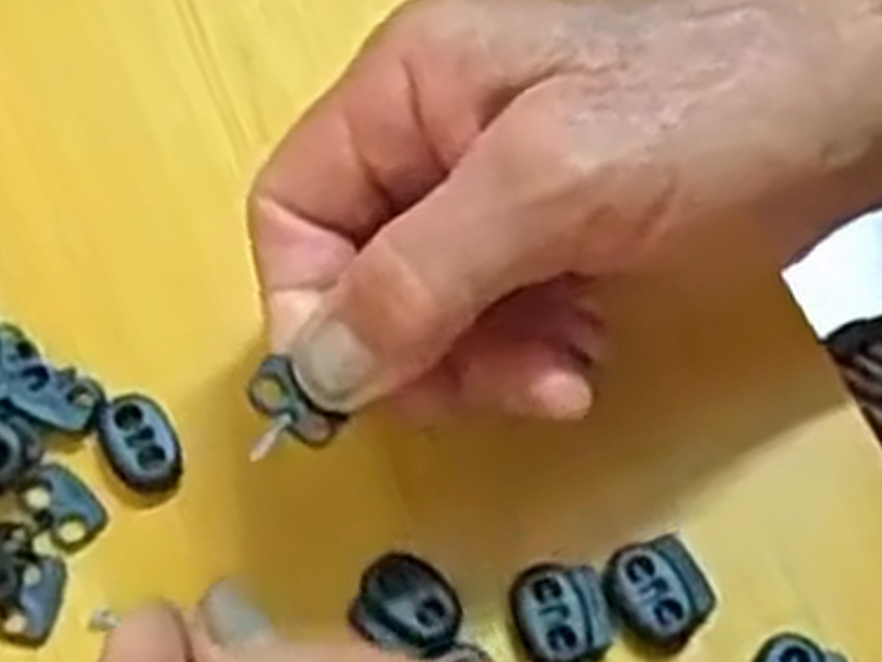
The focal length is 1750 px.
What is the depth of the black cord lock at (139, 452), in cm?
36.5
